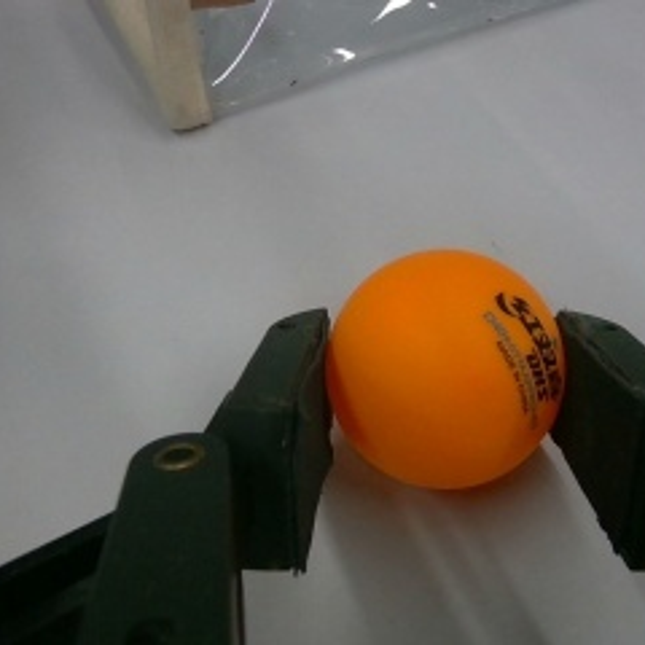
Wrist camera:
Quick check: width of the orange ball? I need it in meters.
0.032 m
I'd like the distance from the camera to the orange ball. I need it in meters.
0.070 m
